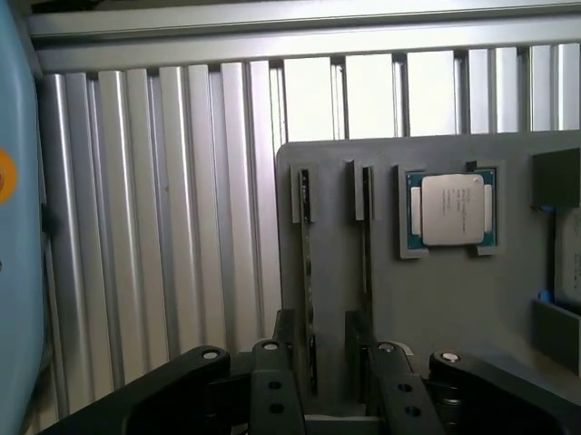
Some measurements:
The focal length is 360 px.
Q1. What's the grasp width for the processor chip at x=452, y=198?
a. 0.06 m b. 0.04 m
A1. b

Q2. the depth at the processor chip at x=452, y=198?
a. 0.51 m b. 0.21 m c. 0.33 m
A2. b

